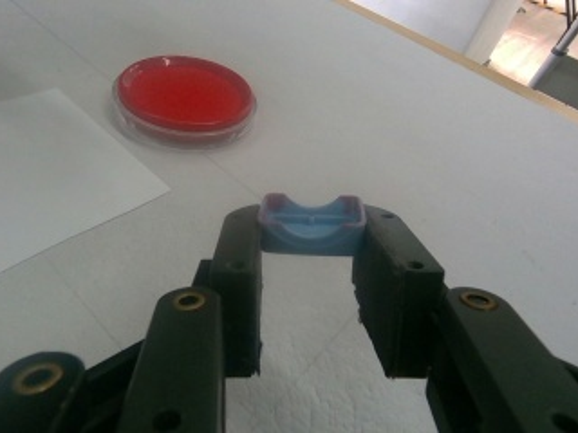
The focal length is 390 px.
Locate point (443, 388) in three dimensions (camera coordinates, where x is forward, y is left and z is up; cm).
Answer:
(6.4, -2.5, -2.8)

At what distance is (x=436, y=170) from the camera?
247 mm

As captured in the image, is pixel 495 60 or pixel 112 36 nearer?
pixel 112 36

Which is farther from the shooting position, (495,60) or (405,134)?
(495,60)

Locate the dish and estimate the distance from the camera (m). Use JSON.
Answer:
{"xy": [185, 100], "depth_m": 0.216}

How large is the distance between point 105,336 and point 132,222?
5.2 cm

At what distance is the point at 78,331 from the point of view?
12.9 cm

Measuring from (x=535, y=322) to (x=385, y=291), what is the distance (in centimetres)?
14.5

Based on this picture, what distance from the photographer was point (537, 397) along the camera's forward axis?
0.148 ft

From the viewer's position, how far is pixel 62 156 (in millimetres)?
182

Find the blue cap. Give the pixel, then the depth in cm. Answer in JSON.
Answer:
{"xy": [311, 228], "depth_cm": 8.4}

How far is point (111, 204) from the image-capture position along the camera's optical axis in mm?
169

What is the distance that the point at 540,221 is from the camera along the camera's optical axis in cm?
23.5

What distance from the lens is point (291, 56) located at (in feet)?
1.030

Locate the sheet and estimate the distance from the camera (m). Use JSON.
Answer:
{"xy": [2, 181], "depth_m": 0.164}

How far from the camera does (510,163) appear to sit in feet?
0.894

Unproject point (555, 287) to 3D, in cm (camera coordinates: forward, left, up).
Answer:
(19.8, -13.1, -3.5)

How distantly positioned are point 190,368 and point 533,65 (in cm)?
284.7

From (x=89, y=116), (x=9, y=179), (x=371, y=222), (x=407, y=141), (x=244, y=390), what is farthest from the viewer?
(x=407, y=141)

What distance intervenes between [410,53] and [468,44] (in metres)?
1.358
